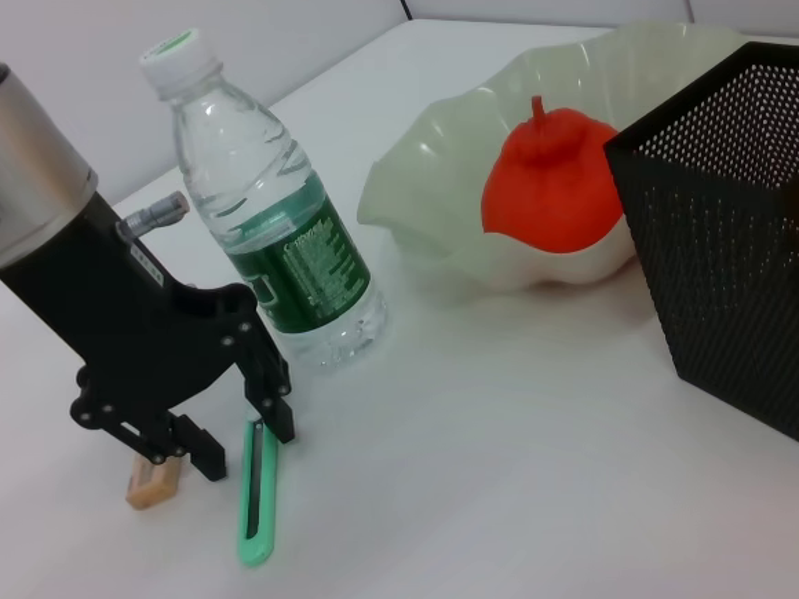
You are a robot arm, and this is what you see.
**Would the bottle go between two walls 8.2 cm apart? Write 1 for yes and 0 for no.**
1

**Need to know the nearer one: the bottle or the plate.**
The bottle.

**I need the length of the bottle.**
I'd say 17.7 cm.

